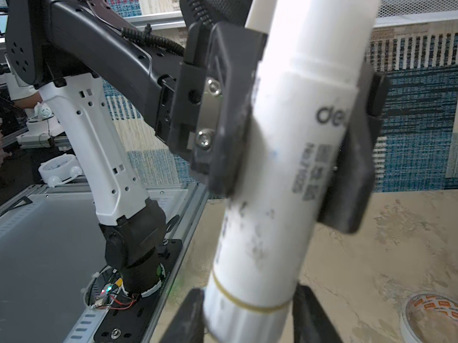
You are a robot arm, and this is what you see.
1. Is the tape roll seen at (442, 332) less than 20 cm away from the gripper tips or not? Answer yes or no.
no
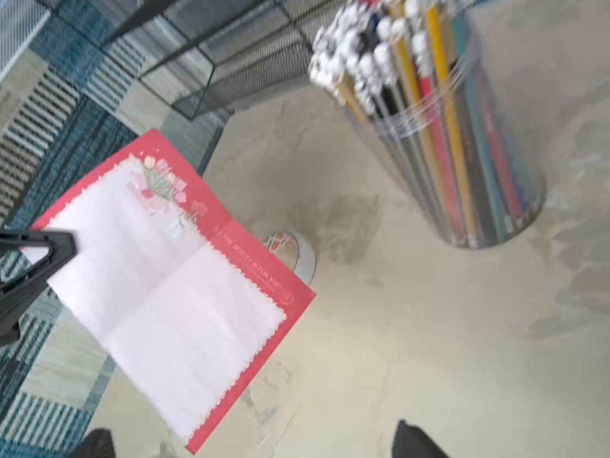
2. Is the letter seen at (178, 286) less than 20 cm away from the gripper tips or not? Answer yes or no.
yes
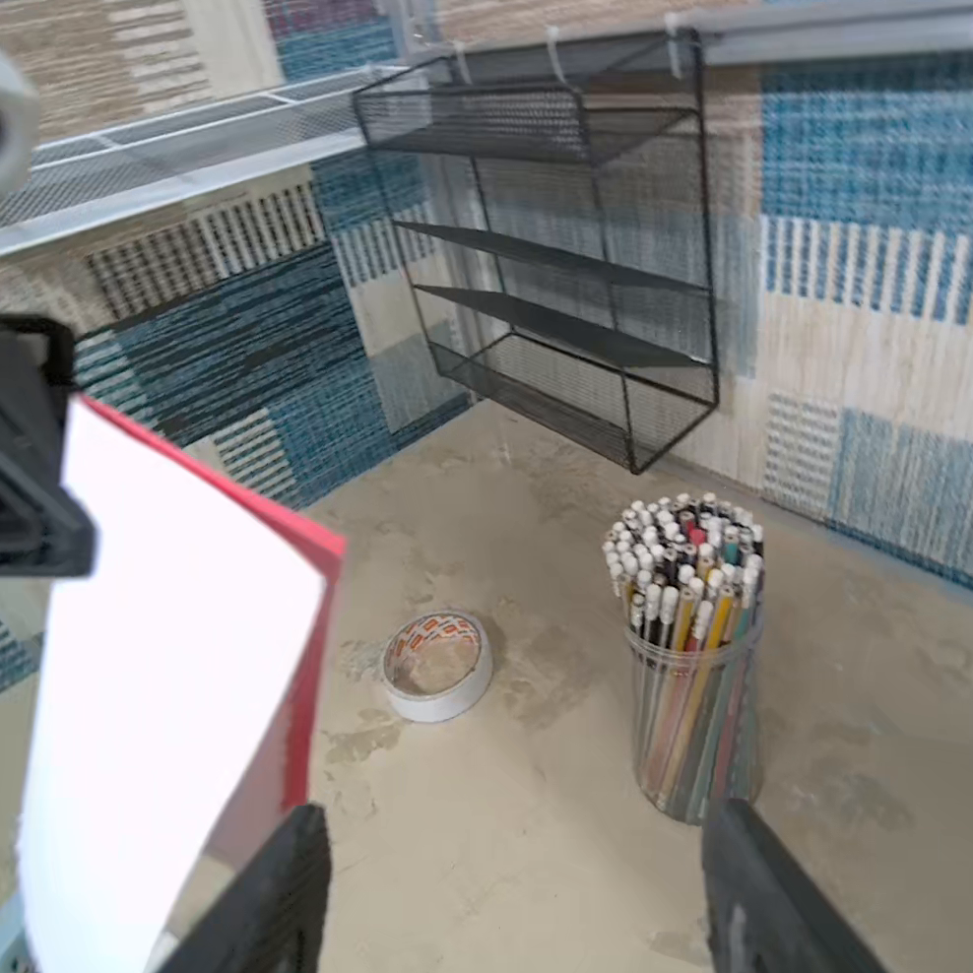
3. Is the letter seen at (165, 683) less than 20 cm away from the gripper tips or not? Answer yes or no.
yes
